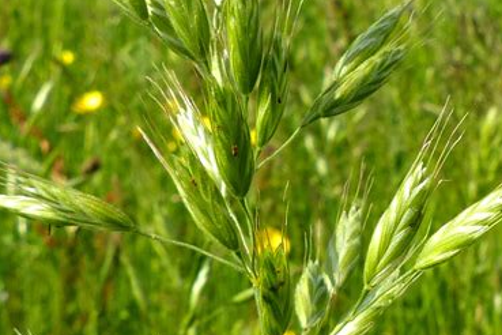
What is the depth value of the thin stalk at 192,248, in inches? Number only.
8

How far off is the pale green floret at 399,226 from the thin stalk at 192,248, in inches? Number only.
1

how far away is the pale green floret at 399,226 from the camera in this shot
I need it in inches. Number only.
7

Where along the depth axis is the point at 229,102, counting from the camera, in inches? Number only.
7

How far off is the point at 240,169 from whoever took this picture, in inches? Number only.
7

What's the z-distance of the point at 344,332 from the camera, in inches? Number only.
7

Estimate the camera's range to the point at 411,219. I need it in inches. Number only.
7

I want to know how far the point at 411,219 is from the point at 240,169. I need it in inches. Number only.
1

